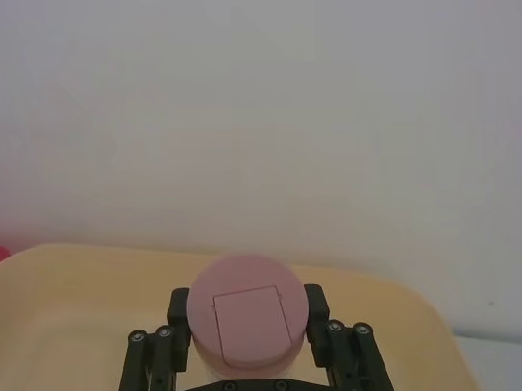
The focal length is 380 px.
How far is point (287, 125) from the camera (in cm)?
27.0
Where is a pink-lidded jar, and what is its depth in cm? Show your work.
Location: (240, 337)
Edge pixels: (187, 314), (308, 314)
Apparent size = 308 - 187 = 121 px
Actual size ~ 5.0 cm
Distance from the camera = focal length * actual size / apparent size = 380 * 5.0 / 121 = 15.7 cm
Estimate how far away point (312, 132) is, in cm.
27.1
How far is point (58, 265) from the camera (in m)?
0.315
